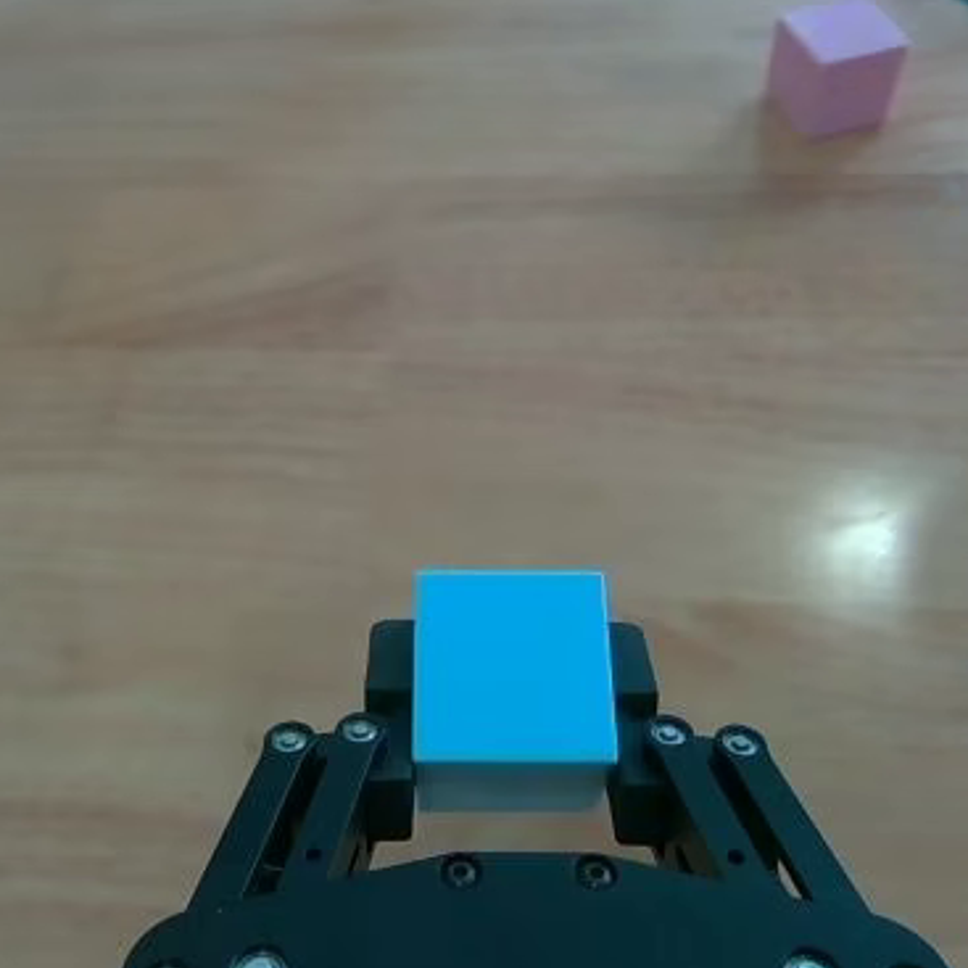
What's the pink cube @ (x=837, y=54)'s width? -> 4 centimetres
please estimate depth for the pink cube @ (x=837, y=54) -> 32 centimetres
